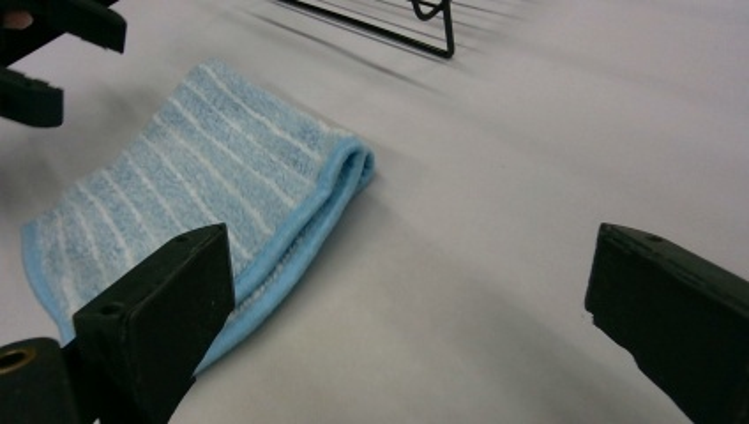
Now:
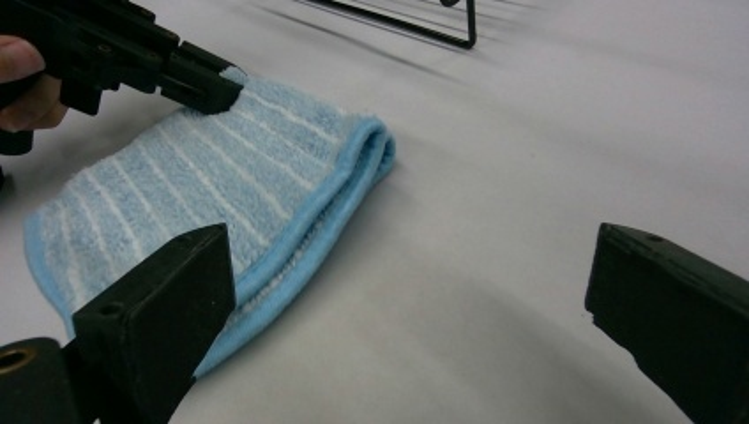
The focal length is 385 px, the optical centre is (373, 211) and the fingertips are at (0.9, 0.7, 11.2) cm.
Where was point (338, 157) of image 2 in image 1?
[319, 176]
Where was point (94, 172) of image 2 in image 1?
[85, 182]
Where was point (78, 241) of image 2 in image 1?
[73, 249]
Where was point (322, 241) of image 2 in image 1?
[302, 255]
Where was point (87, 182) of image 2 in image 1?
[80, 193]
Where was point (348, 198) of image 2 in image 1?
[328, 215]
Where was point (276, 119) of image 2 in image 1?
[262, 131]
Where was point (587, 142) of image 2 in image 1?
[561, 152]
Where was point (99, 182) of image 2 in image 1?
[92, 193]
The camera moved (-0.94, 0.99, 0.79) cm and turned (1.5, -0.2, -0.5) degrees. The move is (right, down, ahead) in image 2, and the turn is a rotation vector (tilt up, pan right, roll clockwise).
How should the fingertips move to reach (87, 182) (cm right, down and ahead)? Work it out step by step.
Same point in image 1: (80, 193)
Lens distortion: small
With the camera's turn undone = (80, 193) rotated by (-1.5, 0.2, 0.5) degrees = (83, 201)
Disparity in y = 201 − 182 = 19 px
Pixels from centre = 201 − 211 = -10 px
Depth = (focal length × move down − pixels from centre × move ahead) / disparity = (385 × 0.99 − (-10) × 0.79) / 19 = (381.15 − (-7.9)) / 19 = 389.05 / 19 = 20.5 cm
Right of the camera ≈ -15.4 cm
Down from the camera ≈ -1.6 cm
From the fingertips = (right, down, depth) − fingertips = (-15.4, -1.6, 20.5) − (0.9, 0.7, 11.2) = (-16.3, -2.3, 9.3) cm
Would the fingertips close on that exact spot? no
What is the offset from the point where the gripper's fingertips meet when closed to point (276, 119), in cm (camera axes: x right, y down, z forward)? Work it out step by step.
Same point in image 1: (262, 131)
Lens distortion: small
With the camera's turn undone = (262, 131) rotated by (-1.5, 0.2, 0.5) degrees = (265, 141)
Disparity in y = 141 − 119 = 22 px
Pixels from centre = 141 − 211 = -70 px
Depth = (focal length × move down − pixels from centre × move ahead) / disparity = (385 × 0.99 − (-70) × 0.79) / 22 = (381.15 − (-55.3)) / 22 = 436.45 / 22 = 19.8 cm
Right of the camera = (x − centre x) × depth / focal length = (276 − 373) × 19.8 / 385 = -5.0 cm
Down from the camera = (y − centre y) × depth / focal length = (119 − 211) × 19.8 / 385 = -4.7 cm
From the fingertips = (right, down, depth) − fingertips = (-5.0, -4.7, 19.8) − (0.9, 0.7, 11.2) = (-5.9, -5.4, 8.6) cm
Would the fingertips close on that exact spot? no
